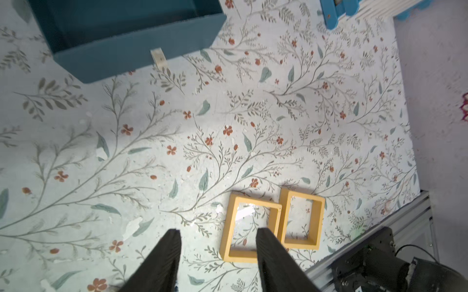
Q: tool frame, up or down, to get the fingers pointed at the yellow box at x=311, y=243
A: Down
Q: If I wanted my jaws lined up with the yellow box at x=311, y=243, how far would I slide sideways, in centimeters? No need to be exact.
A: Right by 16 centimeters
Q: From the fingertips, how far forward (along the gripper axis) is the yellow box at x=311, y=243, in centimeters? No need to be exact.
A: Approx. 13 centimeters
